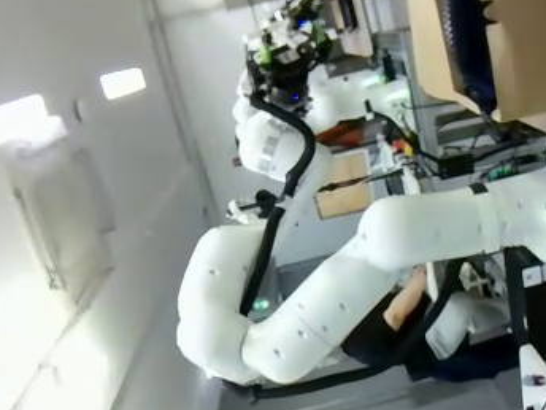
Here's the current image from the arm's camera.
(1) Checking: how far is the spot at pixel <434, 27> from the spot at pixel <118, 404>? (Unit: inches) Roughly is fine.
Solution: 108 inches
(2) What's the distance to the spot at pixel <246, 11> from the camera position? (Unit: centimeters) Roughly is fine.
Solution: 547 centimeters
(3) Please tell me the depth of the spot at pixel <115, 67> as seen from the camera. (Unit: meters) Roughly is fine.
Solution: 4.28 meters
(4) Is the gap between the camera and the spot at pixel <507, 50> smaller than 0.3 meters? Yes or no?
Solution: no
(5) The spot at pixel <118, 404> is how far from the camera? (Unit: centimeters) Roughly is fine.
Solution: 293 centimeters
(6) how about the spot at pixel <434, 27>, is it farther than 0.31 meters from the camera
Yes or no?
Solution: yes
